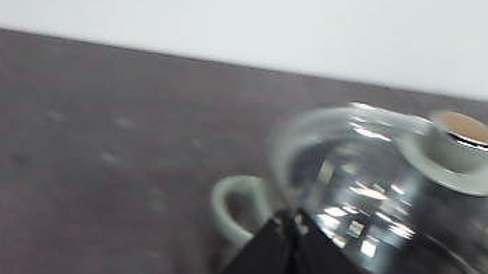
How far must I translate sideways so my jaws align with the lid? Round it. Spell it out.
Right by nine centimetres
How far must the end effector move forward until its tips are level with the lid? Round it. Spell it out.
Twenty-seven centimetres
